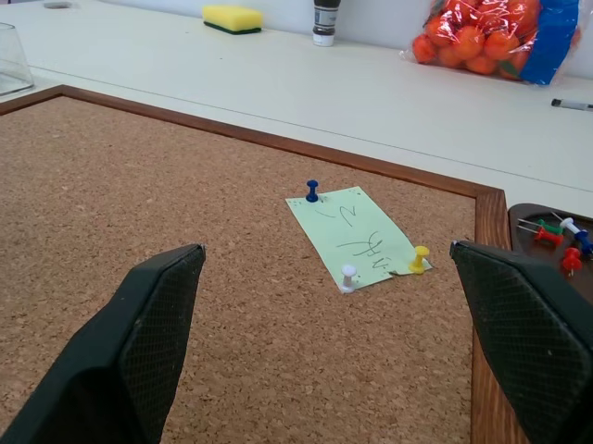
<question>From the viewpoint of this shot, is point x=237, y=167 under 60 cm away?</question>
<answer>yes</answer>
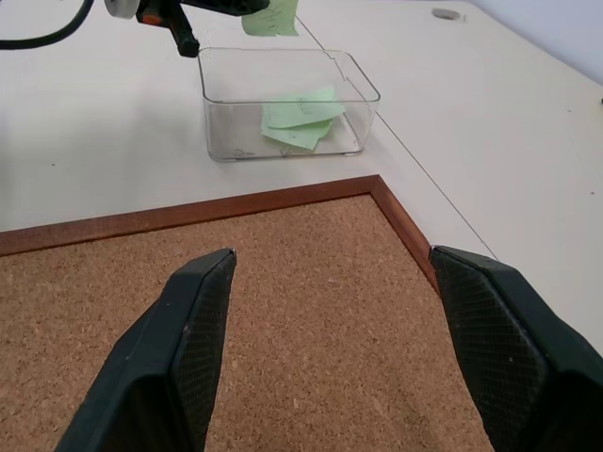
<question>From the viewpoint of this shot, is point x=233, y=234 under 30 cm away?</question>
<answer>yes</answer>
